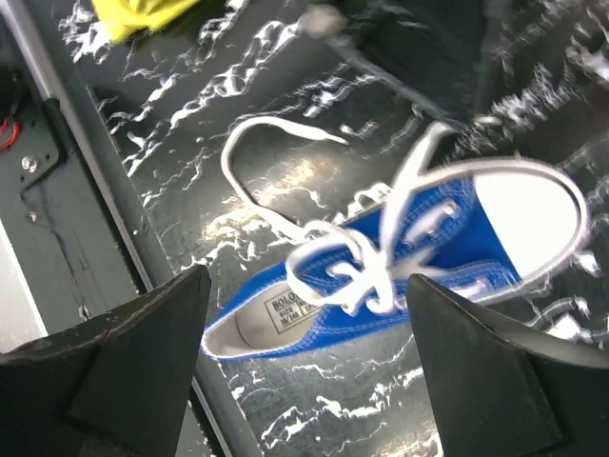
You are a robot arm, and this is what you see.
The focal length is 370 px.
<question>From this vantage point, how far off is the blue sneaker at pixel column 419, row 238?
[a] 71 millimetres [b] 234 millimetres [c] 39 millimetres [d] 129 millimetres</question>
<answer>b</answer>
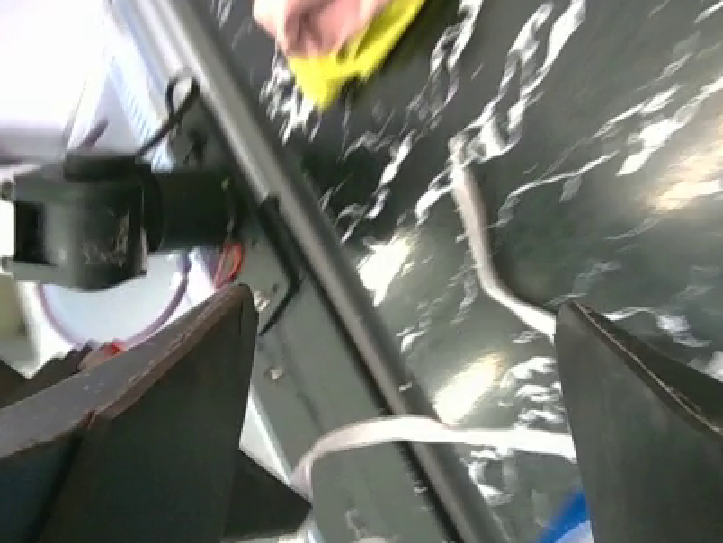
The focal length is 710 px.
<question>From this vantage point, how far off is point column 54, row 427?
[a] 22 millimetres [b] 82 millimetres [c] 42 millimetres</question>
<answer>b</answer>
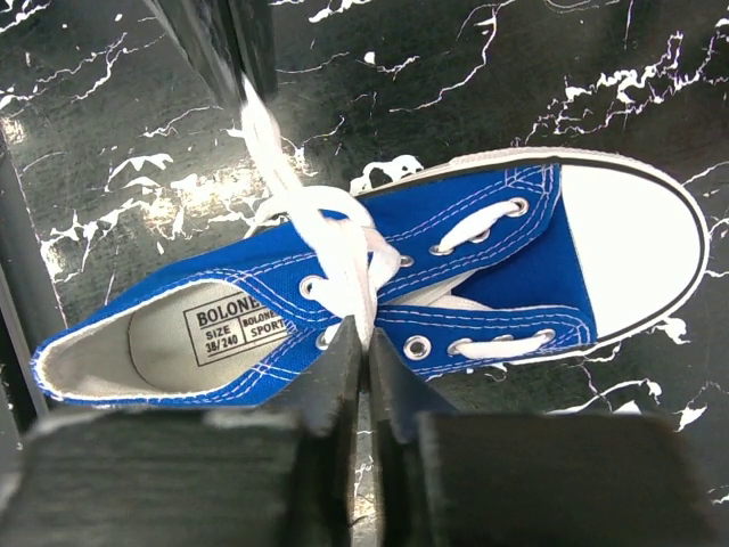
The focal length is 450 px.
<question>From this vantage point, how far off is point column 447, row 271?
[a] 547 millimetres [b] 163 millimetres [c] 1001 millimetres [d] 299 millimetres</question>
<answer>b</answer>
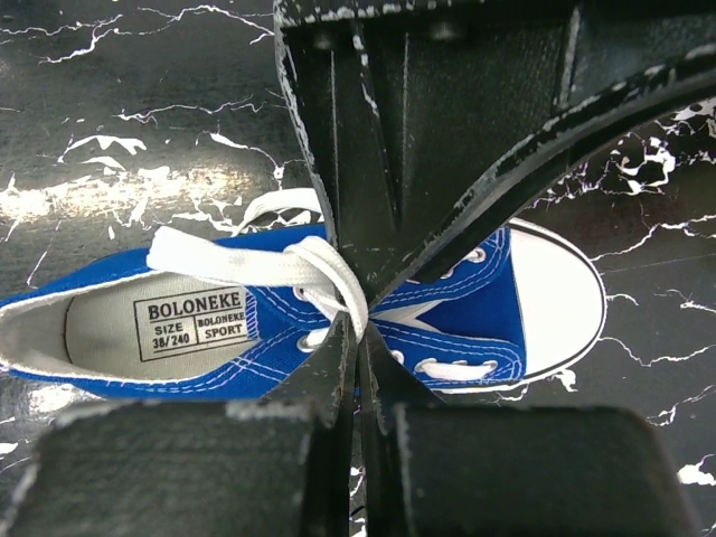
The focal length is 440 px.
<question>From this vantage point, how far off is point column 245, row 190?
[a] 224 millimetres [b] 330 millimetres [c] 487 millimetres</question>
<answer>a</answer>
